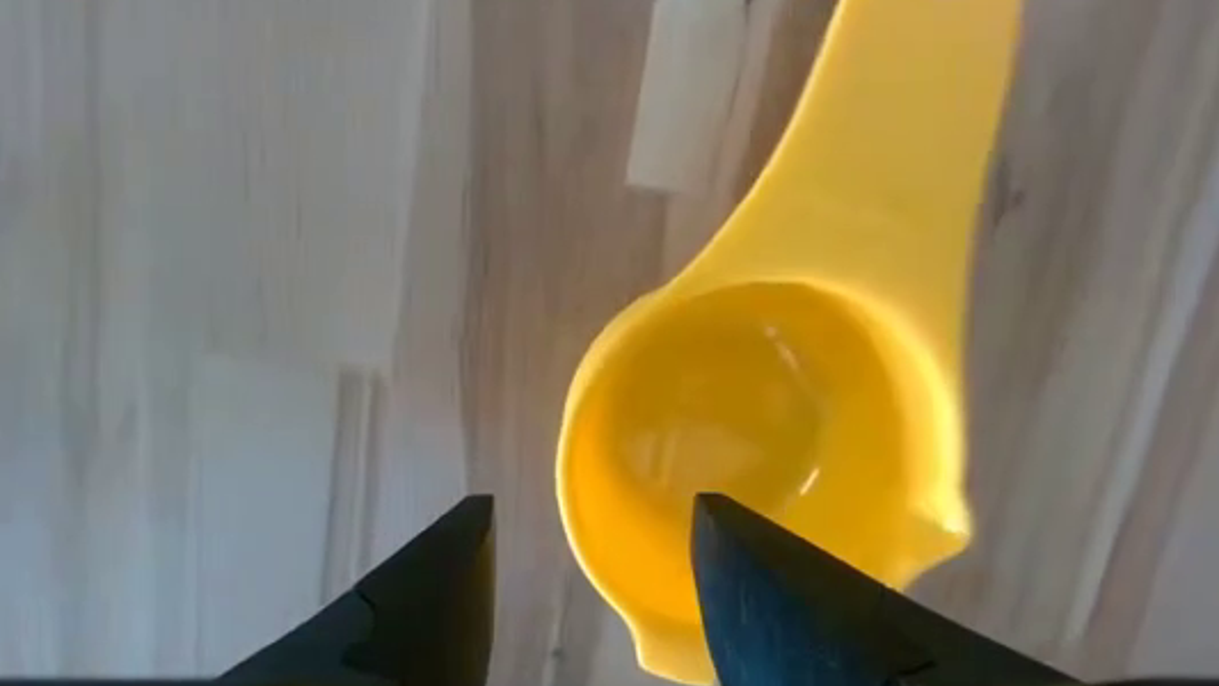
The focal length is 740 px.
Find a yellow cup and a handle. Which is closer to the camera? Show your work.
Yellow cup: at (767, 387), depth ~ 16.2 cm
Handle: at (858, 211), depth ~ 12.0 cm
Depths: 12.0 < 16.2
Closer: handle
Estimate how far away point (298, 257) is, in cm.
15.8
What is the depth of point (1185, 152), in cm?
15.7
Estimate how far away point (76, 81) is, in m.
0.15
